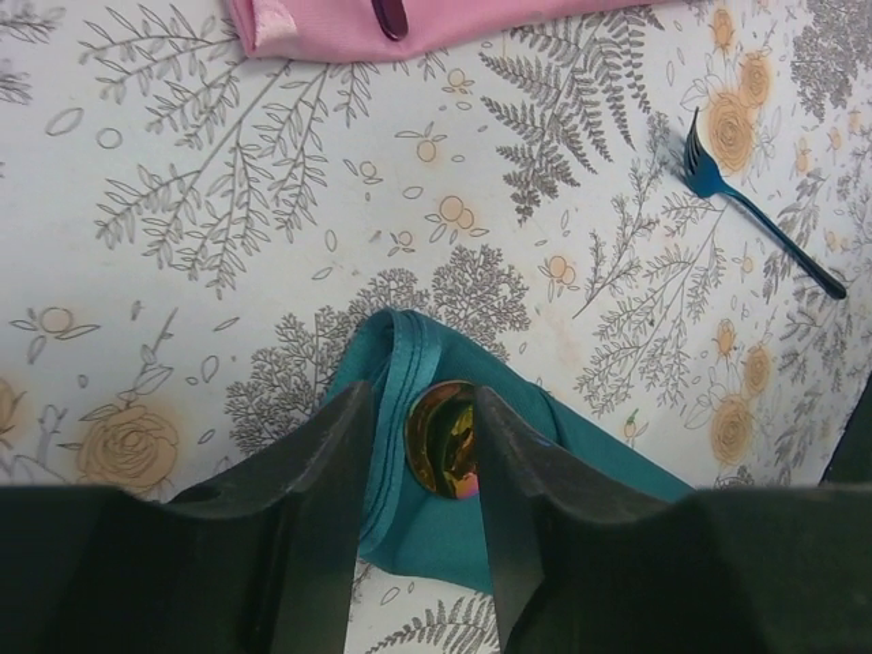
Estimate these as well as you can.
**The gripper tips — how far from the napkin @ (416, 532)? A rough figure will do. Reply in plain English.**
The Euclidean distance from the gripper fingertips to the napkin @ (416, 532) is 3 inches.

